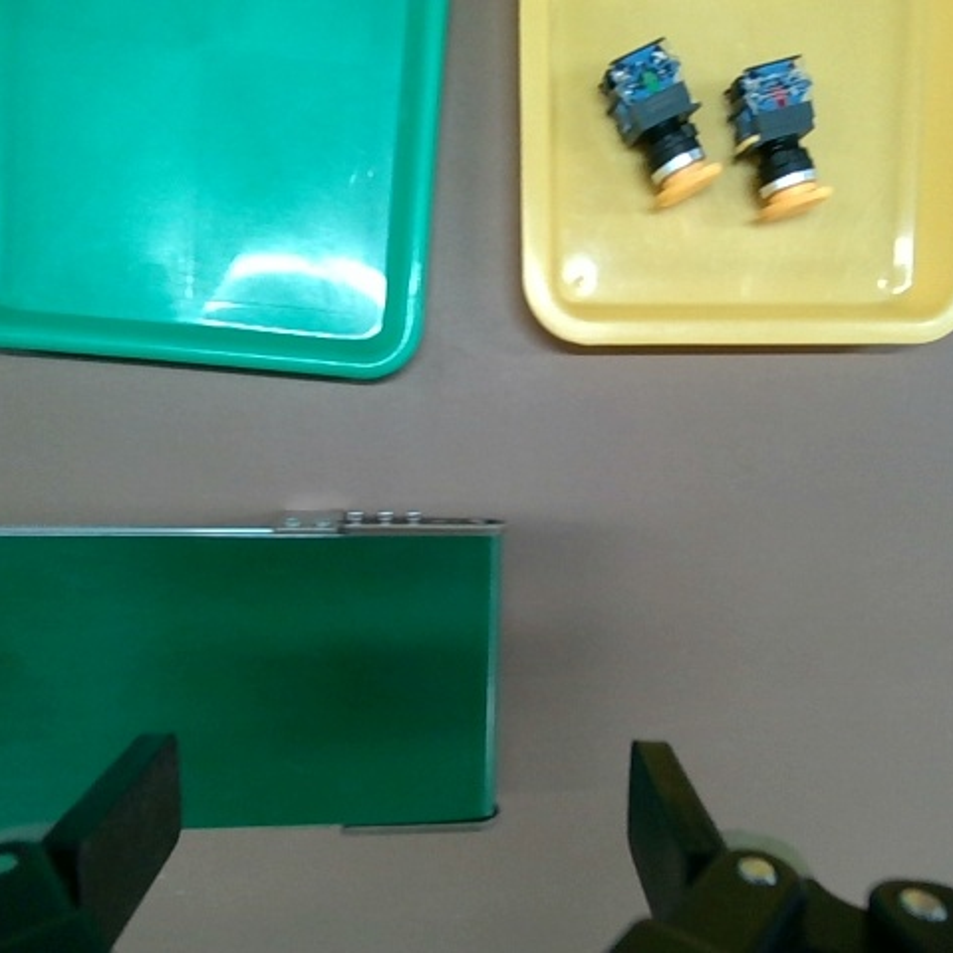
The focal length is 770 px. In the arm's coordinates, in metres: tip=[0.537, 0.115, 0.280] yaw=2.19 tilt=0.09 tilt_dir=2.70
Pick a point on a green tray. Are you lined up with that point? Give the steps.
Green tray: pixel (171, 179)
Spot straight below the gripper: (399, 571)
Gap right in the picture ≈ -0.118 m
Gap up in the picture ≈ 0.207 m
Picture right, in the arm's axes = (cos(yaw), sin(yaw)) = (cos(2.19), sin(2.19)) = (-0.580, 0.814)
Picture up, in the arm's axes = (-sin(yaw), cos(yaw)) = (-0.814, -0.580)
Move = gap right × picture right + gap up × picture up = -0.118 × (-0.580, 0.814) + 0.207 × (-0.814, -0.580) = (-0.100, -0.216) m
Target = tip + move = (0.537, 0.115) + (-0.100, -0.216) = (0.437, -0.101) m
Distance to move = √((-0.100)² + (-0.216)²) = 0.238 m
Lined up (within 0.02 m)? 0.238 ≥ 0.02, so no
